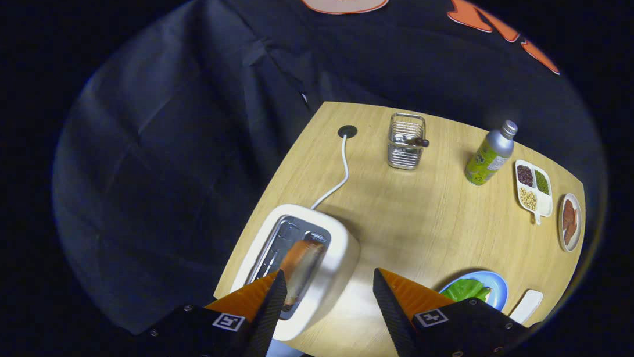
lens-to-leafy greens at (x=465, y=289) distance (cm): 20.9
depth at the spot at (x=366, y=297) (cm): 29.3
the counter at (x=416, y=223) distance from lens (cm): 34.5
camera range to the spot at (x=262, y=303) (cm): 8.5
